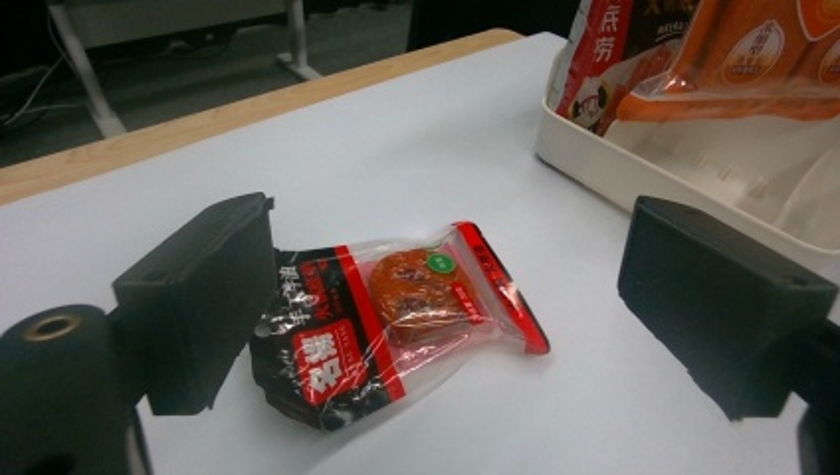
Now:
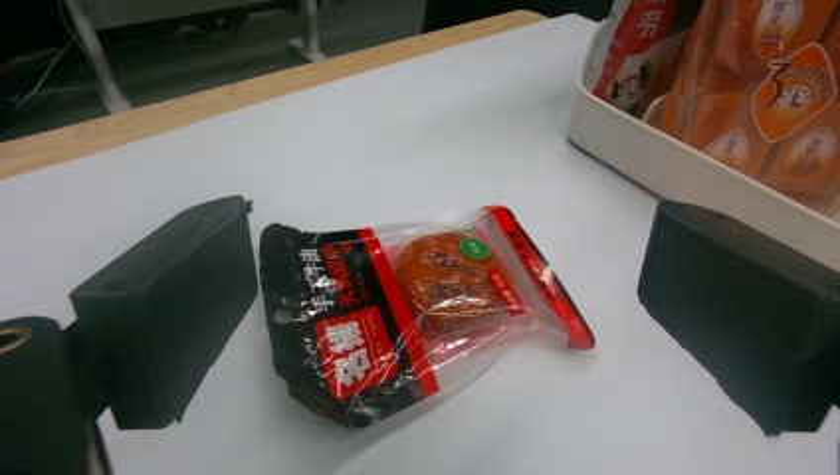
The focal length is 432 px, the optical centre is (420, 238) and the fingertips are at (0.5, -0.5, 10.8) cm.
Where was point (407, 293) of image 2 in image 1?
[376, 306]
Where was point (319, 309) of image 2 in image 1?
[296, 323]
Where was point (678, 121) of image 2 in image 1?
[636, 139]
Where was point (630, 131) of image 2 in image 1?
[594, 148]
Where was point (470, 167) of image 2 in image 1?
[442, 184]
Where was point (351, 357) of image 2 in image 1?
[324, 366]
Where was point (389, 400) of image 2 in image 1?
[359, 405]
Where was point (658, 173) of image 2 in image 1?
[622, 187]
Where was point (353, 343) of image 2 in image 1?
[327, 353]
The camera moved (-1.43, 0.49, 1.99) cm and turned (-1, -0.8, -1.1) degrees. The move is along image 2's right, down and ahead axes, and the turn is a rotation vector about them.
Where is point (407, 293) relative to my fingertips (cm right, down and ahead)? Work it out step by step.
Match in image 1: (376, 306)
Lens distortion: small
Corrected for the turn = (376, 306) rotated by (1, 0.8, 1.1) degrees = (381, 297)
Parallax in x = 381 − 407 = -26 px
Pixels from centre = 381 − 420 = -39 px
Depth = (focal length × move right − pixels from centre × move ahead) / parallax = (432 × (-1.43) − (-39) × 1.99) / (-26) = (-617.76 − (-77.61)) / (-26) = -540.15 / (-26) = 20.8 cm
Right of the camera = (x − centre x) × depth / focal length = (407 − 420) × 20.8 / 432 = -0.6 cm
Down from the camera = (y − centre y) × depth / focal length = (293 − 238) × 20.8 / 432 = 2.6 cm
From the fingertips = (right, down, depth) − fingertips = (-0.6, 2.6, 20.8) − (0.5, -0.5, 10.8) = (-1.1, 3.1, 10.0) cm
If I closed now, would that point be between the fingertips? no
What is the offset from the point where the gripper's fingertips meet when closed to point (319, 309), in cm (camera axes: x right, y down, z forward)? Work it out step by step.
Match in image 1: (296, 323)
Lens distortion: small
Corrected for the turn = (296, 323) rotated by (1, 0.8, 1.1) degrees = (301, 313)
Parallax in x = 301 − 319 = -18 px
Pixels from centre = 301 − 420 = -119 px
Depth = (focal length × move right − pixels from centre × move ahead) / parallax = (432 × (-1.43) − (-119) × 1.99) / (-18) = (-617.76 − (-236.81)) / (-18) = -380.95 / (-18) = 21.2 cm
Right of the camera = (x − centre x) × depth / focal length = (319 − 420) × 21.2 / 432 = -5.0 cm
Down from the camera = (y − centre y) × depth / focal length = (309 − 238) × 21.2 / 432 = 3.5 cm
From the fingertips = (right, down, depth) − fingertips = (-5.0, 3.5, 21.2) − (0.5, -0.5, 10.8) = (-5.5, 4.0, 10.4) cm
If I closed now, would that point be between the fingertips? no
